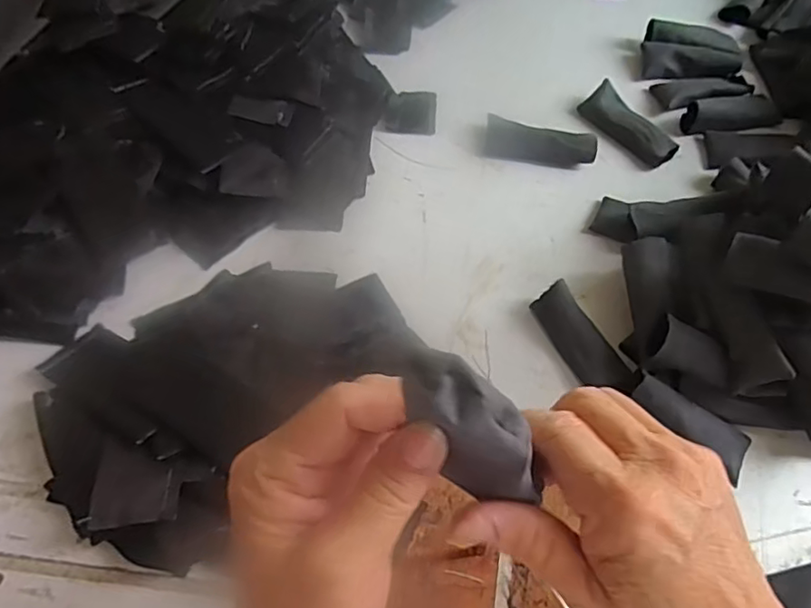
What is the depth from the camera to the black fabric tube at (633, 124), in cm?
58.8
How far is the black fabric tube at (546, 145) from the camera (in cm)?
56.7
